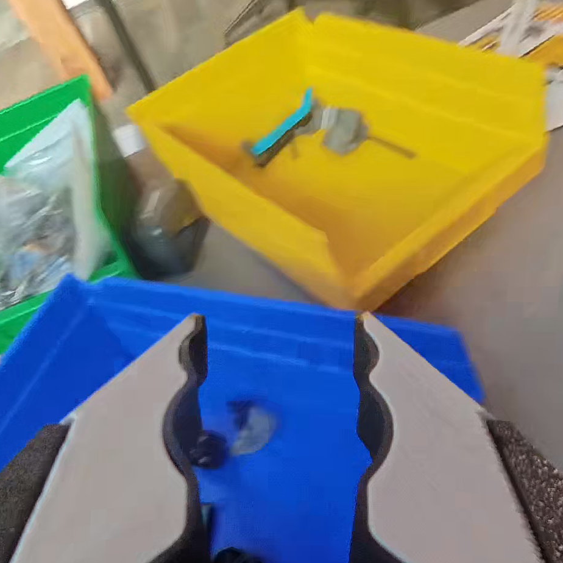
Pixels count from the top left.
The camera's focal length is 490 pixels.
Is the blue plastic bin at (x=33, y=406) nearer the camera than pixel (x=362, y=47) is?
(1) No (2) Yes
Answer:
(2) Yes
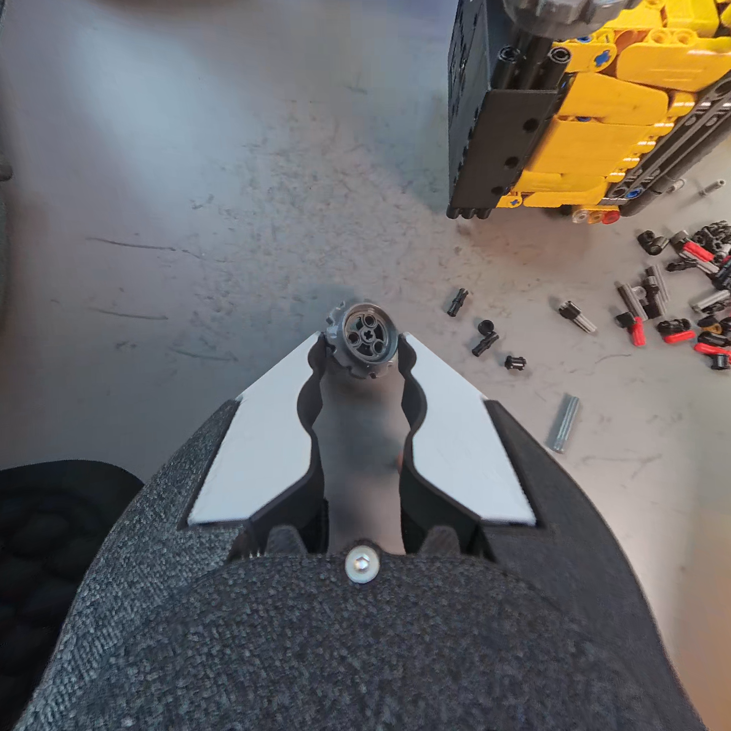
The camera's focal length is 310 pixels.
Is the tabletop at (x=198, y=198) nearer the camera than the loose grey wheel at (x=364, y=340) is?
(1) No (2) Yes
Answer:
(1) No
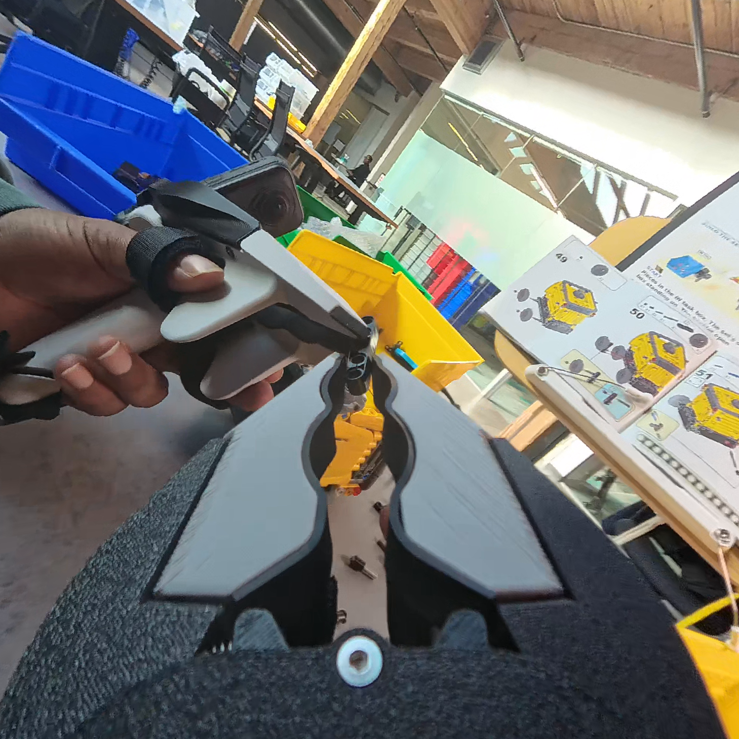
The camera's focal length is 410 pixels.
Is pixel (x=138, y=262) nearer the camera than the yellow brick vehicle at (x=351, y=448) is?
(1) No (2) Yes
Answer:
(2) Yes
